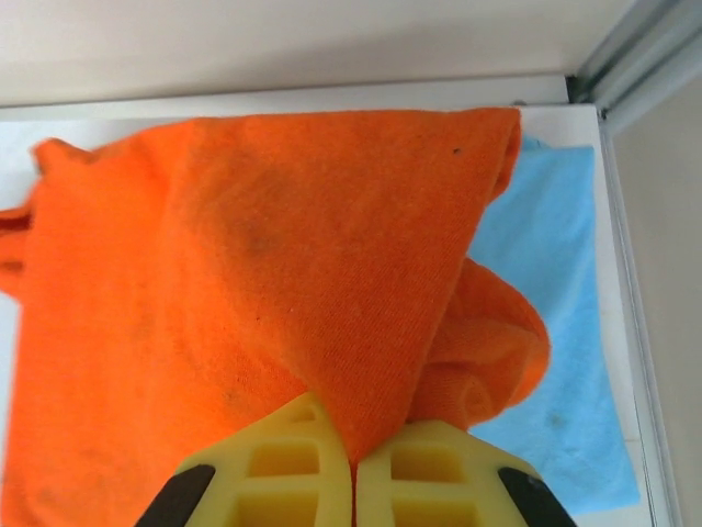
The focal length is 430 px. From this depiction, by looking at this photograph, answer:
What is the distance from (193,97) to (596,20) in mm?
251

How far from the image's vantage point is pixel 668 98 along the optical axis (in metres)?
0.26

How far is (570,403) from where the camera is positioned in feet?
0.76

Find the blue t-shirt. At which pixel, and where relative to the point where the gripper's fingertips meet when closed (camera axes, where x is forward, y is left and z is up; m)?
(565,286), offset (0.144, -0.119, 0.021)

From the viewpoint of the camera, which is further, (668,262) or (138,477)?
(668,262)

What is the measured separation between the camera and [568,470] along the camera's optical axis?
228 millimetres

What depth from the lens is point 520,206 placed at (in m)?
0.24

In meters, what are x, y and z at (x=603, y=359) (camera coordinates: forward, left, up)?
(0.236, -0.141, -0.053)

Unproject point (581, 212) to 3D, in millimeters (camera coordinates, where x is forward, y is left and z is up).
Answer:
(241, -131, 29)

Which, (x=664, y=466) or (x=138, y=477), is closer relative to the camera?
(x=138, y=477)

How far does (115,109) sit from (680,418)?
40.1 centimetres

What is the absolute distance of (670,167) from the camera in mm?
259

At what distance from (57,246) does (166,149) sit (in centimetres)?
7.9

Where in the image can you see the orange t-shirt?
(241, 253)

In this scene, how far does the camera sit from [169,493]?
0.184 ft

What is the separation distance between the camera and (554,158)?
0.24 meters

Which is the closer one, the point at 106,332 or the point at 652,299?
the point at 106,332

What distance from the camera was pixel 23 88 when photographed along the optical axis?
10.51 inches

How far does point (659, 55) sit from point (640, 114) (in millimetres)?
38
